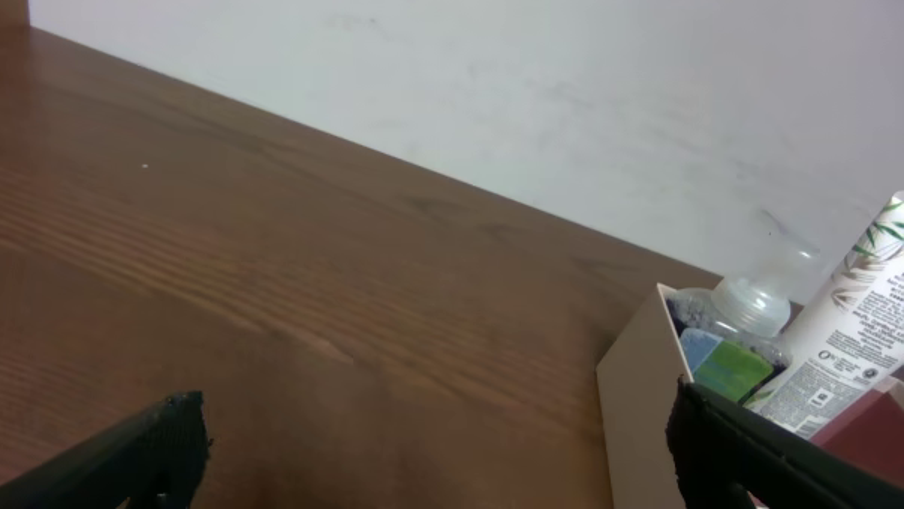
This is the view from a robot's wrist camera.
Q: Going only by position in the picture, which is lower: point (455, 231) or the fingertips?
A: The fingertips
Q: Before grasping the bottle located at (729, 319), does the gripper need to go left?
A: No
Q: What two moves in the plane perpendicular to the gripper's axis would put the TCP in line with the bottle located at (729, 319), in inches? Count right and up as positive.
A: (7.3, -4.0)
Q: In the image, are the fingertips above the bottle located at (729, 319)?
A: No
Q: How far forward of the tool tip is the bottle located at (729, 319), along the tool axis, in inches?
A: 7.0
